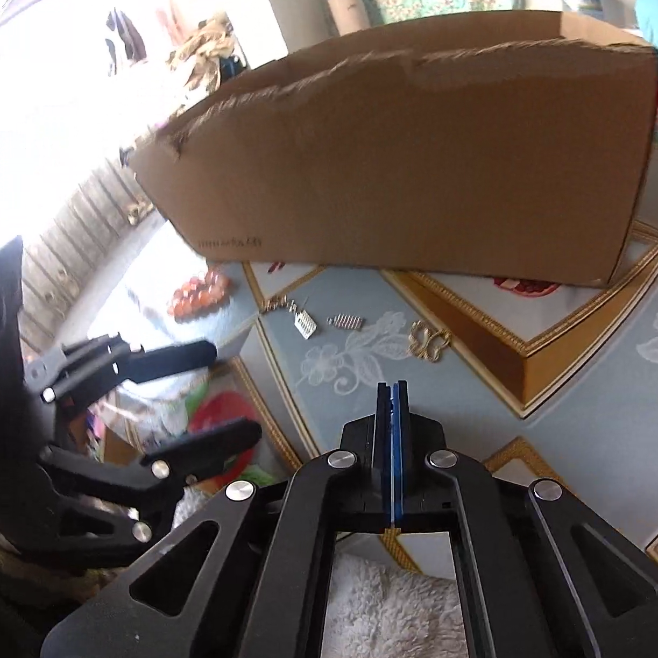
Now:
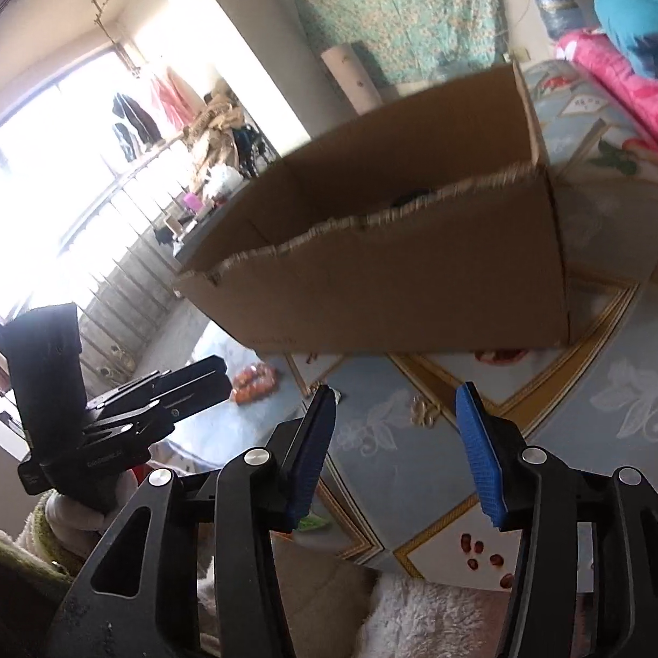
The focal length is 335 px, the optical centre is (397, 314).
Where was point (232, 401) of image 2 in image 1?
[169, 314]
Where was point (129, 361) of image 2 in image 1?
[74, 288]
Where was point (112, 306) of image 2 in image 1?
[66, 228]
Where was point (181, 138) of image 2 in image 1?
[166, 60]
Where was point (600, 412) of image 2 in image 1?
[647, 364]
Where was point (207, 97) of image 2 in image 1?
[202, 23]
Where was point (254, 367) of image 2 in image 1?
[202, 276]
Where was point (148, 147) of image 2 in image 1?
[132, 63]
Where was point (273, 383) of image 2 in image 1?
[223, 295]
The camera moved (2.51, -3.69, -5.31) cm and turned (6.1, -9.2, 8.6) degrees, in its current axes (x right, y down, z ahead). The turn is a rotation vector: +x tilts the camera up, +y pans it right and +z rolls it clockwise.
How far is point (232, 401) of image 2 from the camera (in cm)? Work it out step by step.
In image 1: (169, 314)
Lens distortion: too large to triangulate
Depth ~ 30.3 cm
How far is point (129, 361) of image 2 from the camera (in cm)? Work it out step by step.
In image 1: (74, 288)
Lens distortion: too large to triangulate
Depth ~ 187.3 cm
